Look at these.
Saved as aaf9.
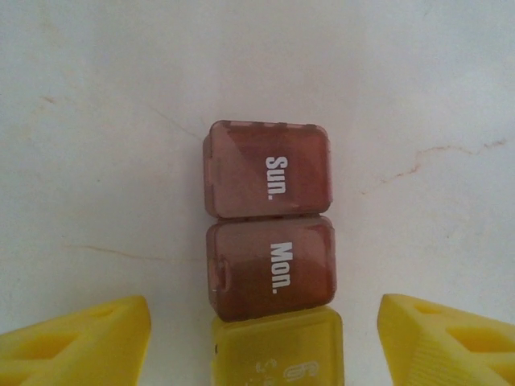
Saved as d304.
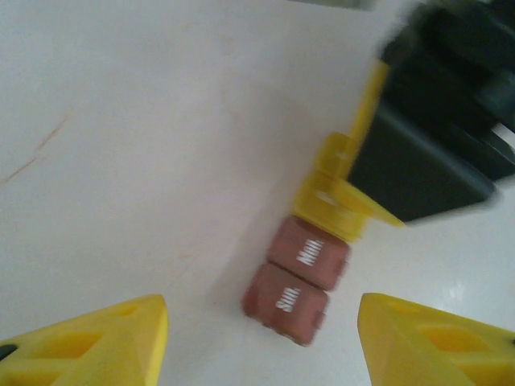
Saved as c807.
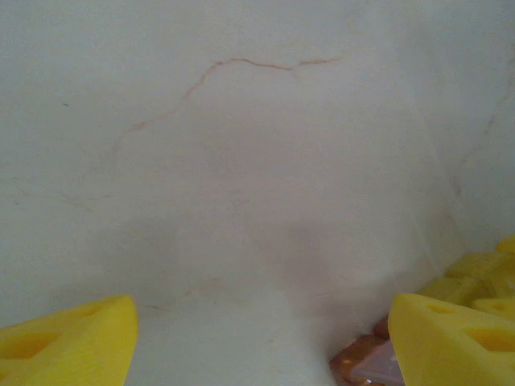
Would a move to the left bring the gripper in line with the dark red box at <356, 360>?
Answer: No.
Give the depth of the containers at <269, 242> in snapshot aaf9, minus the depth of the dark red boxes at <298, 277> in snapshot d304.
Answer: -7.0 cm.
